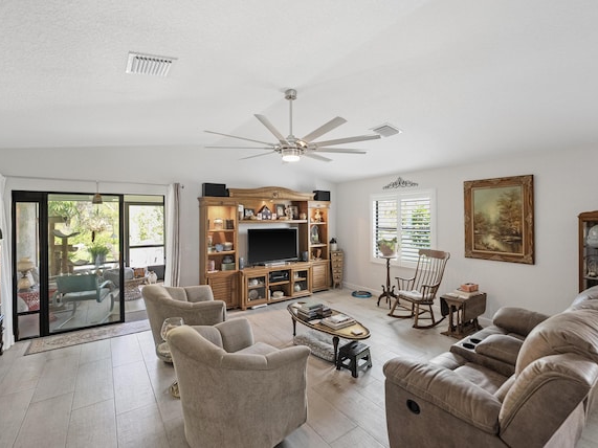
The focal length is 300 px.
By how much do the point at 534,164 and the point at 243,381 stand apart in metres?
4.55

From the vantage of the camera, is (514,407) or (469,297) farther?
(469,297)

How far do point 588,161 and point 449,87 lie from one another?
2238mm

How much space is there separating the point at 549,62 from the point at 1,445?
509 centimetres

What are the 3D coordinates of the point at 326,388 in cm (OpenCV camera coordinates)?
(26, 161, 290)

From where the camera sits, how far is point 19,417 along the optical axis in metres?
2.48

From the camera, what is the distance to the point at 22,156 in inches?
158

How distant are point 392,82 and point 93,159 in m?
4.35

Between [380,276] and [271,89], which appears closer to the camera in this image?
[271,89]

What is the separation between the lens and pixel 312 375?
316cm

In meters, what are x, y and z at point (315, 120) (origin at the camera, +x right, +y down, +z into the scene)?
(0.22, -1.37, 3.92)

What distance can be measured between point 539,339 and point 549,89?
2325 mm

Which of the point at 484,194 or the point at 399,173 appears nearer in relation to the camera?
the point at 484,194

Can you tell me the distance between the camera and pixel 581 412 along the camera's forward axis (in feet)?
6.43

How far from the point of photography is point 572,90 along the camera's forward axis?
2.67 m

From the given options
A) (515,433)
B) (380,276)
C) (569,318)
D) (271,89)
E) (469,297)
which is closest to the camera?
(515,433)

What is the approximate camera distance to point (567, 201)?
3.77 m

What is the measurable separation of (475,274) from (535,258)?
846mm

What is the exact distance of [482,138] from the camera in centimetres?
387

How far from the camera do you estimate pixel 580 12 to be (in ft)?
6.01

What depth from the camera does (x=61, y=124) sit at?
10.1 ft

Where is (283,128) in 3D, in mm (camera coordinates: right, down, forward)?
(-234, -1399, 4315)

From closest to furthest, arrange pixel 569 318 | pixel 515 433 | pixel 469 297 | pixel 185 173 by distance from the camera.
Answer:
pixel 515 433, pixel 569 318, pixel 469 297, pixel 185 173
